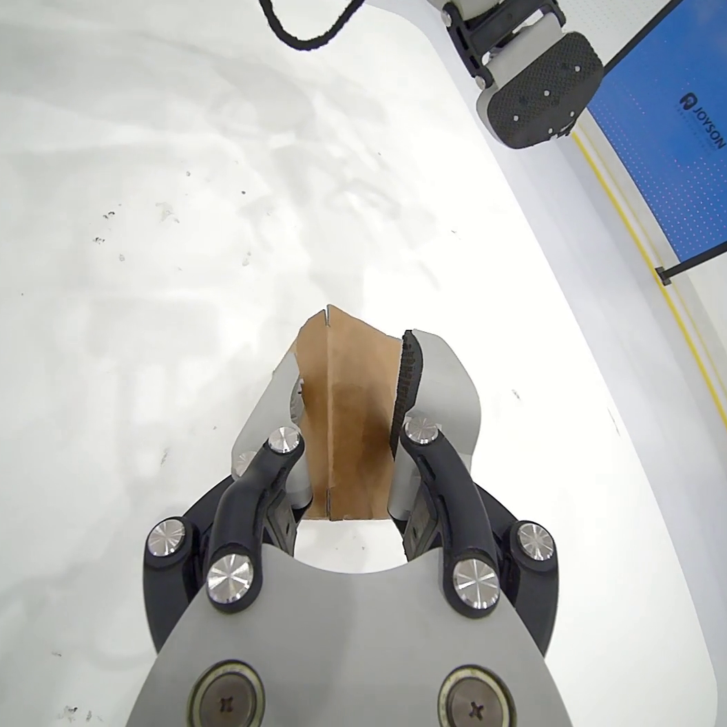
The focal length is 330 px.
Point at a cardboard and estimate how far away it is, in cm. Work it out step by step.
Pixel: (348, 364)
Edges: (335, 520), (349, 315)
Span in pixels = sqrt((349 - 335)**2 + (520 - 315)**2) = 205 px
Physical span ~ 7.5 cm
Depth = focal length * physical span / span in pixels = 330 * 7.5 / 205 = 12.1 cm
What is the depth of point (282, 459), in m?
0.082
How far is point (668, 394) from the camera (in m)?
1.623
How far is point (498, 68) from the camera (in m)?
0.150
